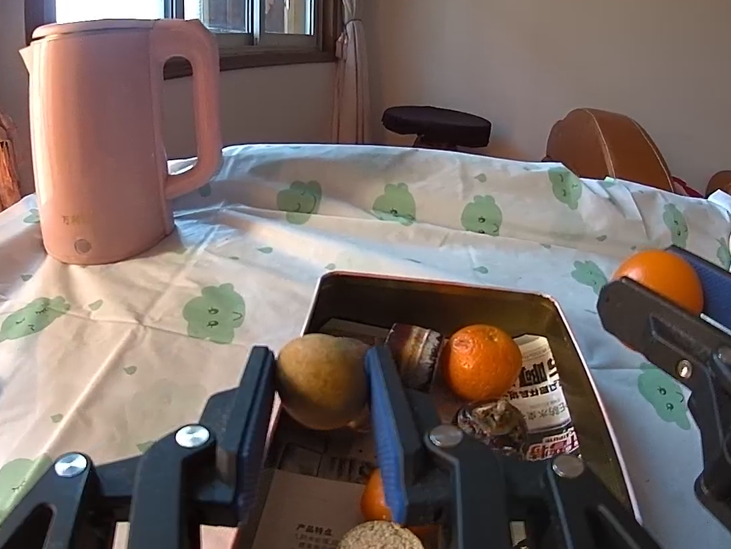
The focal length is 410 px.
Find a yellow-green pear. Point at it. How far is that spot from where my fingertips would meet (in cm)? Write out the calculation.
Where the fingertips would meet: at (318, 362), depth ~ 13.1 cm
Yellow-green pear: at (320, 381), depth ~ 10.4 cm
Ahead = object depth - fingertip depth = 10.4 - 13.1 = -2.7 cm
Right of the fingertips ~ 0.1 cm
Down from the fingertips ~ -0.2 cm
Distance = sqrt(ahead**2 + right**2 + down**2) = sqrt((-2.7)**2 + 0.1**2 + (-0.2)**2) = 2.7 cm
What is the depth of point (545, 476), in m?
0.062
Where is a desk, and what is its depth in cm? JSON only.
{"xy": [117, 327], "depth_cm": 25.5}
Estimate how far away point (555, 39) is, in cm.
186.7
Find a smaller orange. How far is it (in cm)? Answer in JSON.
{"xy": [484, 360], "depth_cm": 19.6}
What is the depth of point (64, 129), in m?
0.278
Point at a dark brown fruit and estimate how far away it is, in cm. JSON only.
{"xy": [494, 423], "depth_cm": 16.9}
